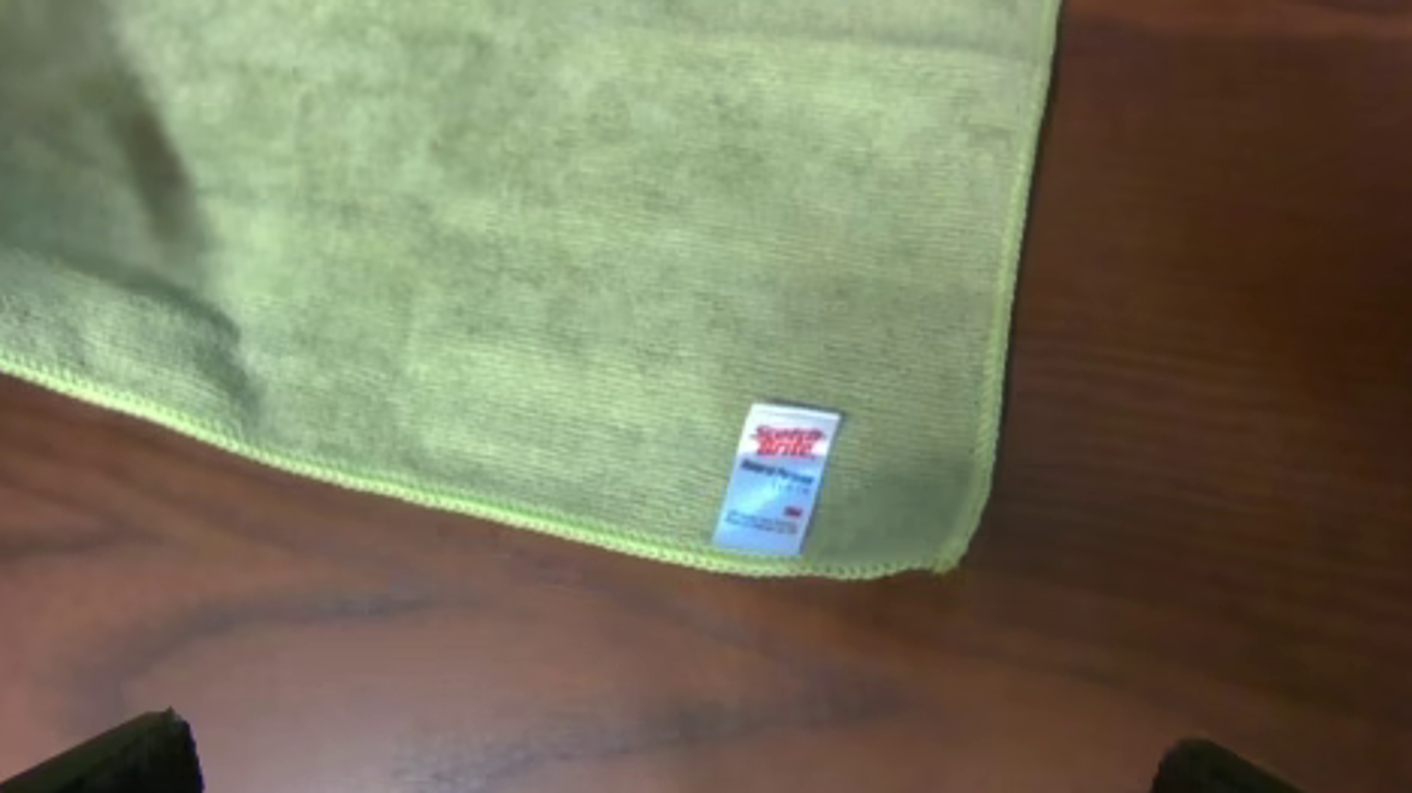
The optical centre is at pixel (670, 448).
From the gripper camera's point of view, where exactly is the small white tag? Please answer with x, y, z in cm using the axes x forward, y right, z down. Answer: 23.4, 2.8, -0.4
